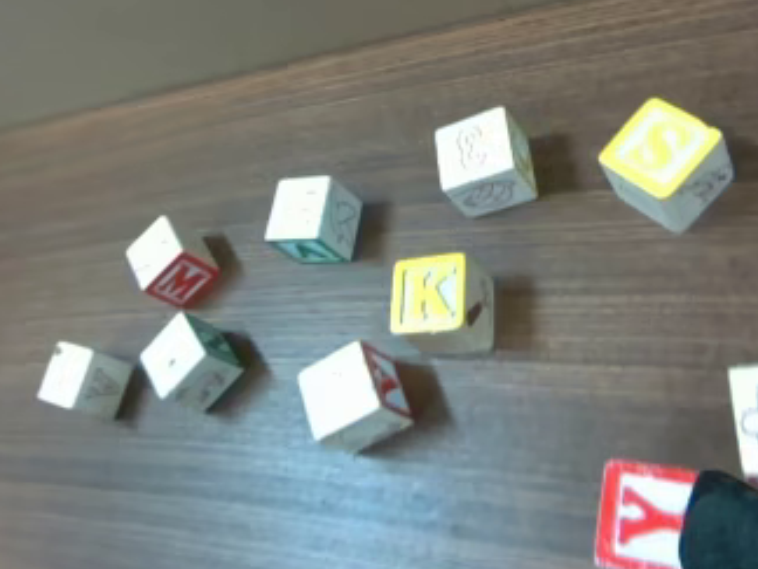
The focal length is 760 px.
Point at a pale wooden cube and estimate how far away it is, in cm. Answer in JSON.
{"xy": [193, 366], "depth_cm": 33.6}
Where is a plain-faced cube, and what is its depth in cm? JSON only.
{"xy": [359, 415], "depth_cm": 27.9}
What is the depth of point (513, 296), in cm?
29.8
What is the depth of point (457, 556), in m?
0.269
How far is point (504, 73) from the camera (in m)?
0.345
